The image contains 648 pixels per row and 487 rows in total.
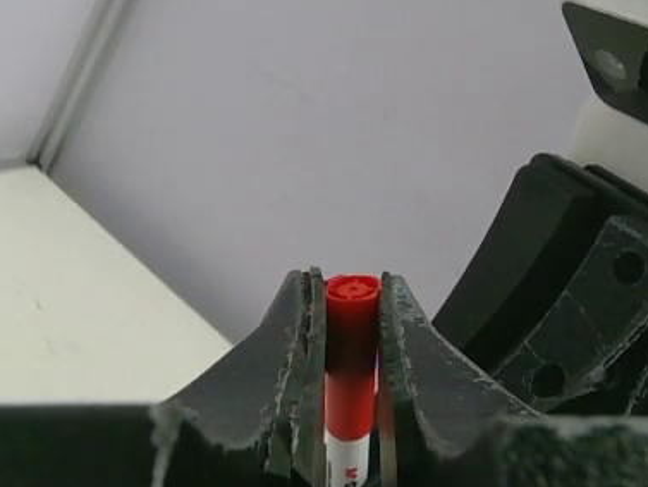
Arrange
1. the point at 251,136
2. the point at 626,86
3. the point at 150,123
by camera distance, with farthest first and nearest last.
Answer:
the point at 150,123
the point at 251,136
the point at 626,86

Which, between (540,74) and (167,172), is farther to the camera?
(167,172)

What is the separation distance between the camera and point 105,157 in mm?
894

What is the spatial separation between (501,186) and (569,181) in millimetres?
516

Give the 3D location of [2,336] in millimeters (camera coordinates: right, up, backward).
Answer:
(-298, -85, -641)

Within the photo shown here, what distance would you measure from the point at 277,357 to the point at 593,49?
0.123 metres

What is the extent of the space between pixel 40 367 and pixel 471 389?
628mm

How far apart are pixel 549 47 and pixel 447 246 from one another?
227mm

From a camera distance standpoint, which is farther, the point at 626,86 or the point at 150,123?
the point at 150,123

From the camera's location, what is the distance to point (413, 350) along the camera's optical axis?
99mm

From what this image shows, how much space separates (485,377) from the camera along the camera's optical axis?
0.090 m

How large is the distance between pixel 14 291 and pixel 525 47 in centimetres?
56.3

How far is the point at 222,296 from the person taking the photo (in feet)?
2.799

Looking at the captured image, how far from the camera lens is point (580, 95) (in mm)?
628

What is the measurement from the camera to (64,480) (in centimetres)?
3.2

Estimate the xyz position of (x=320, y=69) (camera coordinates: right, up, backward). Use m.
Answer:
(-0.003, 0.193, -0.741)

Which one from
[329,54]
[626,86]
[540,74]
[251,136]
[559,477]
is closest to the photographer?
[559,477]

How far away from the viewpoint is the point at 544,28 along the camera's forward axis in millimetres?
631

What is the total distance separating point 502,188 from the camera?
67.9cm

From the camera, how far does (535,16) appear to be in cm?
63.2

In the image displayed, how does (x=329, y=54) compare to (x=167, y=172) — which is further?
(x=167, y=172)

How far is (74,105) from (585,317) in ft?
2.777

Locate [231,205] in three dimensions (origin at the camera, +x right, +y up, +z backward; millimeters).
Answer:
(-112, 47, -824)
